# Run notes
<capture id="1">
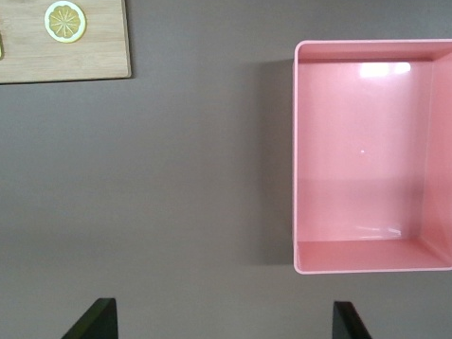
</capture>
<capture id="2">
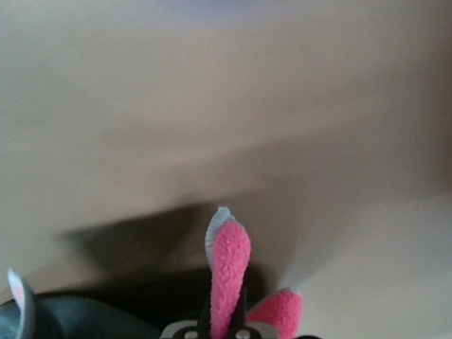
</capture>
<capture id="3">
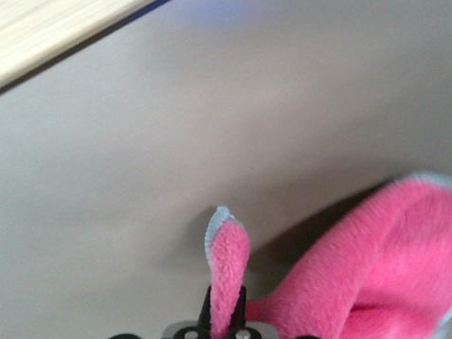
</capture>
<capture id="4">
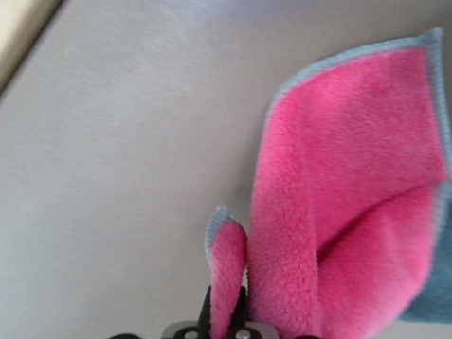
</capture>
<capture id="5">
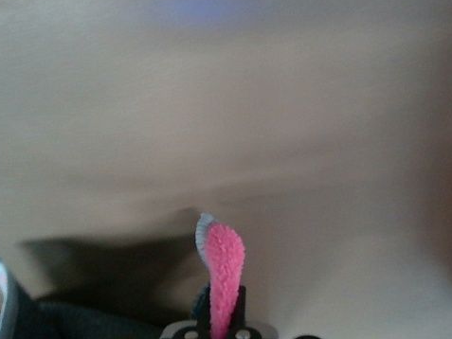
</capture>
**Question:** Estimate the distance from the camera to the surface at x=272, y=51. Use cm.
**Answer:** 14.7

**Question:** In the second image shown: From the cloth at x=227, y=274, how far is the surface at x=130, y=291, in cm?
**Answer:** 12.8

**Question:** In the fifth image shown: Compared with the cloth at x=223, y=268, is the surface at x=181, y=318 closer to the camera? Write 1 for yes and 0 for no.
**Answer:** 0

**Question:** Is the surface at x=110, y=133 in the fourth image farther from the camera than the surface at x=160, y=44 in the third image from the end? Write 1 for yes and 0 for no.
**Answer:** 1

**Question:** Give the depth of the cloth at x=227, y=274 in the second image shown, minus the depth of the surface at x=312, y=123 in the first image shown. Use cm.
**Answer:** -44.5

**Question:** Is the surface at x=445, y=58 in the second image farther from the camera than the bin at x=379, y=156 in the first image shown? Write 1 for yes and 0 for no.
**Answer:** 0

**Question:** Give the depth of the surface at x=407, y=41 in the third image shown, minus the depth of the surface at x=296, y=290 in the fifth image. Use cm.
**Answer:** -6.9

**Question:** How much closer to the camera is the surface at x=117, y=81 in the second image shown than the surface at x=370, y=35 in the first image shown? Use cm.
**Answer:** 38.5

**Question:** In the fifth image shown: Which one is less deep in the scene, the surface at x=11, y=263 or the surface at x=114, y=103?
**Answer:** surface at x=114, y=103

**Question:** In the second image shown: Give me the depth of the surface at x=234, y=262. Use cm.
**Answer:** 13.9

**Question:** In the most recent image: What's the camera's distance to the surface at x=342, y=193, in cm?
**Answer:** 18.3

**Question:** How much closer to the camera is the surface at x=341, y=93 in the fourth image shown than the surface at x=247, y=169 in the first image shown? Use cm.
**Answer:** 43.3

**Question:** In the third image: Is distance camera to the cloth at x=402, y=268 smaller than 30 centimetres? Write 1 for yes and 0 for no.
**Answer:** 1

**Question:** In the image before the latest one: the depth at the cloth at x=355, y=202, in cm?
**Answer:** 18.3

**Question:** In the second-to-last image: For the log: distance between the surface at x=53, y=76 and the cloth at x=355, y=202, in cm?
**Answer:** 16.3

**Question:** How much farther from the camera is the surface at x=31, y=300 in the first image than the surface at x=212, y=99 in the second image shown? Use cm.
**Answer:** 49.3

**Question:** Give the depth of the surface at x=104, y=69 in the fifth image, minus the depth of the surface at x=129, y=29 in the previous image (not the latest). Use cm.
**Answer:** -2.5

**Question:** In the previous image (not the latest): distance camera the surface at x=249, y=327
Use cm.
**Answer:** 12.3

